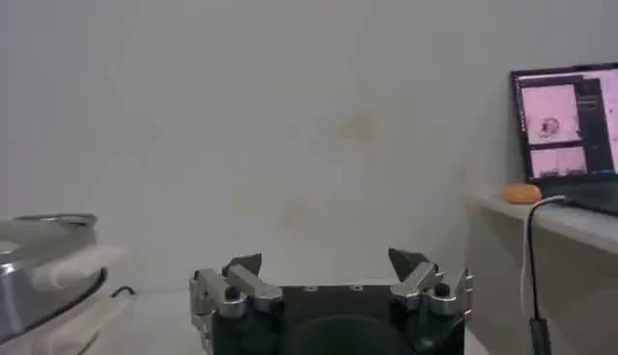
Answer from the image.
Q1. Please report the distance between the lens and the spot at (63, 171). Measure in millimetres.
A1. 658 mm

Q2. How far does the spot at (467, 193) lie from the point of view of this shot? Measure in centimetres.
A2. 68 cm

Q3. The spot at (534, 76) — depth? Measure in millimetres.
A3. 655 mm

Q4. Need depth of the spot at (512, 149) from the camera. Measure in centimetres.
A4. 67 cm

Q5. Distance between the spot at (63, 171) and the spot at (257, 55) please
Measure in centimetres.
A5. 48 cm

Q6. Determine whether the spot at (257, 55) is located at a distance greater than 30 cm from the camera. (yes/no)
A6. yes

